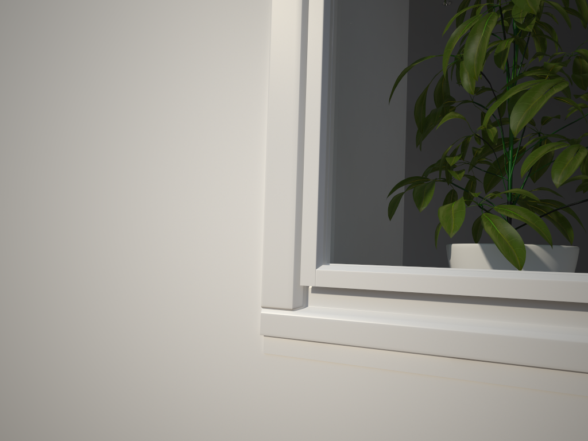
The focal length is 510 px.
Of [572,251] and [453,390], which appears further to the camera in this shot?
[572,251]

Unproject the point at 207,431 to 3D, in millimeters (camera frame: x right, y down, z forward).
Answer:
(-105, 232, 618)

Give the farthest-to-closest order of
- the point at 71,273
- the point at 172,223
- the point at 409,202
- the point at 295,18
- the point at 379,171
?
the point at 409,202 > the point at 379,171 > the point at 71,273 > the point at 172,223 > the point at 295,18

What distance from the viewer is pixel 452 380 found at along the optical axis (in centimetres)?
49

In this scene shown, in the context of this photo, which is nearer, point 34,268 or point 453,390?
point 453,390

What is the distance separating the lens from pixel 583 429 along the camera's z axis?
1.44ft

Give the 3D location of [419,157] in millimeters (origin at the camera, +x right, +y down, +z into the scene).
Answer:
(1373, -906, 5567)

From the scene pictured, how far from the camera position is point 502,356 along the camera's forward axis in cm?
47

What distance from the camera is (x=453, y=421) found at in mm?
489

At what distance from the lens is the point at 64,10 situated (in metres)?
0.77

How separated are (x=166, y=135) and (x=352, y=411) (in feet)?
1.36

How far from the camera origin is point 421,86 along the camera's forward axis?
4.84m

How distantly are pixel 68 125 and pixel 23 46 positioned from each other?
0.18 meters

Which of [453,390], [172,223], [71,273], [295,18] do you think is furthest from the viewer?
[71,273]

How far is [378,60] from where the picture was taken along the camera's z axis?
105 cm

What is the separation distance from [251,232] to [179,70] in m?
0.24

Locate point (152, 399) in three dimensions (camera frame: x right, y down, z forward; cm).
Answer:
(-18, 21, 66)

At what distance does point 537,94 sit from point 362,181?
17.8 inches

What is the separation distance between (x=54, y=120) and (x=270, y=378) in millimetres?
511

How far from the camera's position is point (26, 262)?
78 cm

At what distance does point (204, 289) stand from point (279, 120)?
0.74ft

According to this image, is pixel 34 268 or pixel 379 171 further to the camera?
pixel 379 171

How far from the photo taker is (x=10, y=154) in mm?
814
